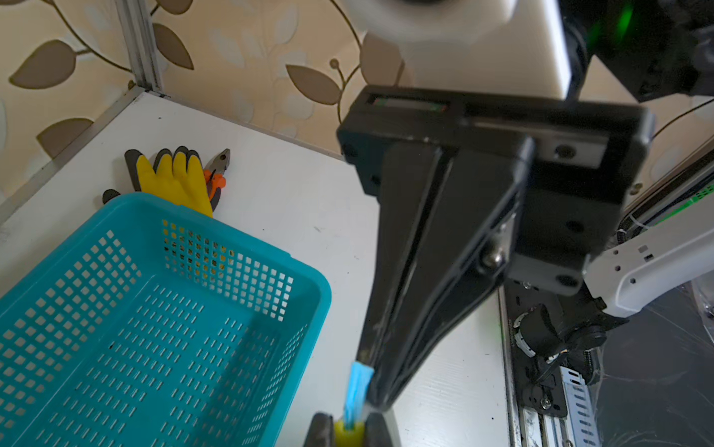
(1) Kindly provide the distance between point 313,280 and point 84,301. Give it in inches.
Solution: 9.4
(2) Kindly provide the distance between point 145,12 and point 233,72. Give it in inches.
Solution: 6.5
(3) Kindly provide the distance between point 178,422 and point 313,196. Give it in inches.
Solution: 14.0
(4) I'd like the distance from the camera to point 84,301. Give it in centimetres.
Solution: 34.2
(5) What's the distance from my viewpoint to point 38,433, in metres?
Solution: 0.309
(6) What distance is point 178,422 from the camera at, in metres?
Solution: 0.342
